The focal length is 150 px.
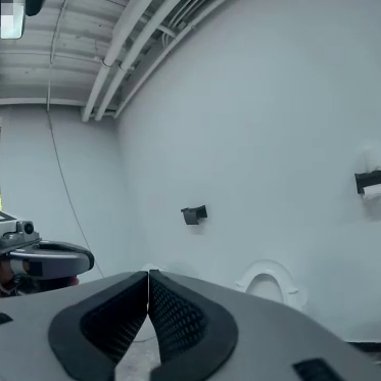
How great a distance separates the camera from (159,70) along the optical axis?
4.232ft

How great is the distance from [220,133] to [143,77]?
1.040 meters

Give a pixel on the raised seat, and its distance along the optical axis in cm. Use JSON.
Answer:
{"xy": [271, 284], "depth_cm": 63.1}

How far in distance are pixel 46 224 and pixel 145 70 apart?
1990 mm

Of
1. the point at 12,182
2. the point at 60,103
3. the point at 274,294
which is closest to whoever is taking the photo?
the point at 274,294

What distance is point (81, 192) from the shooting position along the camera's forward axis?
144.3 centimetres

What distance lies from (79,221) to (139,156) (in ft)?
3.304

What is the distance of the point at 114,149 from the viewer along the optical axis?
184.2cm

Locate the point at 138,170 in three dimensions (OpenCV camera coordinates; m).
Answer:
(-0.593, -0.229, 1.692)

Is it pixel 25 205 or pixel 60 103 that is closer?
pixel 25 205

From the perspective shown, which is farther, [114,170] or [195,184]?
[114,170]

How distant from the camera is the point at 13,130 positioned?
0.939 metres

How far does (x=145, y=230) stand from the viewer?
5.694ft

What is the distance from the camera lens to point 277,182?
0.867 metres

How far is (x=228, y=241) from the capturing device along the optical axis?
3.596ft

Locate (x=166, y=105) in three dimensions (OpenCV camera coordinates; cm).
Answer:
(-19.4, -77.9, 130.2)

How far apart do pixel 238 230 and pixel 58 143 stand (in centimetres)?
203.5

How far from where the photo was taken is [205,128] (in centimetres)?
110.0
